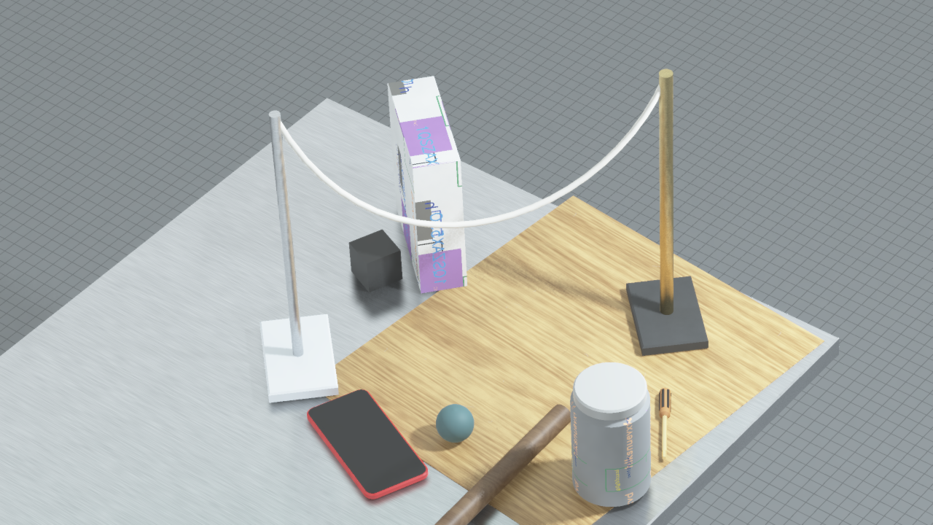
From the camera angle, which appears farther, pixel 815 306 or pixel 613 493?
pixel 815 306

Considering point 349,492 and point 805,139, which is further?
point 805,139

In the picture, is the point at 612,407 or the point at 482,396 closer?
the point at 612,407

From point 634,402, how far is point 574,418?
0.071m

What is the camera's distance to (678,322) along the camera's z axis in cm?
392.8

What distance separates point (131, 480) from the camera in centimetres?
379.3

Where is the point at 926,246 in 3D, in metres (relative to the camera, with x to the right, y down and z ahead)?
(0.678, -0.024, 5.058)

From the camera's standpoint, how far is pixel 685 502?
12.342 feet

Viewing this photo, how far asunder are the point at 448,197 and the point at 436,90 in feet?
0.470

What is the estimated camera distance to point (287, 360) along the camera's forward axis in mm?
3906

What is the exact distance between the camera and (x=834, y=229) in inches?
200.61

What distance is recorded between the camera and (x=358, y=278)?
402.7cm

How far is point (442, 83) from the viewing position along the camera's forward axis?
17.713ft

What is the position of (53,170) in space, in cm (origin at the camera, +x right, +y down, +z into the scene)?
(-63.4, -14.1, 527.4)

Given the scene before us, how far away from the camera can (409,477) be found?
3.765 meters

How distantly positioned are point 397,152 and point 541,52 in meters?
1.465

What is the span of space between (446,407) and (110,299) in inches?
18.46
